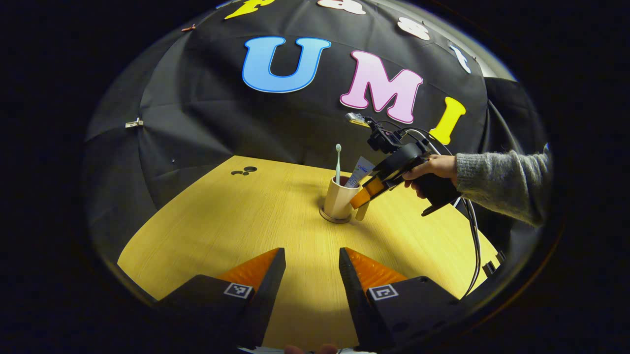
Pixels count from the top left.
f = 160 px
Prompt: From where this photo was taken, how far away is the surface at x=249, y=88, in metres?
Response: 0.470

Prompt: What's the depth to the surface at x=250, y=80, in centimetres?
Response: 44.6

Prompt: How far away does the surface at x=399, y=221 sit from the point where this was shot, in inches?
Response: 17.0

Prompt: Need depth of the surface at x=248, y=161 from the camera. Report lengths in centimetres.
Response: 66.5

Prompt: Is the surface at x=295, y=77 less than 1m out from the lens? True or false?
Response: True

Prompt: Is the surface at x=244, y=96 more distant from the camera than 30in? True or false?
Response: False

